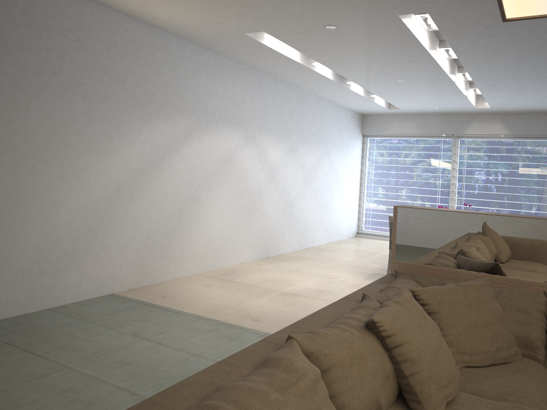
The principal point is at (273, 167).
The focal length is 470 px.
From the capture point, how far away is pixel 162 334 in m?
3.27

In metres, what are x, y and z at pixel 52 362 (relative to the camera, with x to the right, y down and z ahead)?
(-1.26, 1.11, 2.70)

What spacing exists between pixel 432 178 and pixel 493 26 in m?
5.47

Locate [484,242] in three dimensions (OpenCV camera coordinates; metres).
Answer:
(1.13, 0.40, 2.54)

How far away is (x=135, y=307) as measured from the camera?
3.85 metres

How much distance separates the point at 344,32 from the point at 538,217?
8.29 feet

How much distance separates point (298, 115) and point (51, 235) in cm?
433

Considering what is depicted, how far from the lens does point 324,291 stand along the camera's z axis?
15.8ft

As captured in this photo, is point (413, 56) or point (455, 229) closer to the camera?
point (455, 229)

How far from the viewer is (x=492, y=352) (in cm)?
198

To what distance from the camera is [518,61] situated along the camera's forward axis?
16.3 ft

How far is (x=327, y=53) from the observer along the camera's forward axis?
5.10 meters

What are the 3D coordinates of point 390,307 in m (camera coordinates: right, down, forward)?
(0.43, 0.51, 1.73)

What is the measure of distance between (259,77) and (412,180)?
447 centimetres

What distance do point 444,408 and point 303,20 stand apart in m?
3.30

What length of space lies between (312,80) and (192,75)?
2109mm

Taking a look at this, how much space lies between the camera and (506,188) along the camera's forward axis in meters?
8.45

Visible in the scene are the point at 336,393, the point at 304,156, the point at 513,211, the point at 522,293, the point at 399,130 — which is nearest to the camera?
the point at 336,393

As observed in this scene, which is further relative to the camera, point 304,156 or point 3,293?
point 304,156

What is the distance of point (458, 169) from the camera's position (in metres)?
8.87

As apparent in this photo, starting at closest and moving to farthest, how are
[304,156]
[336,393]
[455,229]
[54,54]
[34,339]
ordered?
[336,393], [455,229], [34,339], [54,54], [304,156]

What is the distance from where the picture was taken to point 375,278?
18.3 ft

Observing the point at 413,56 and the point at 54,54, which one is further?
the point at 413,56
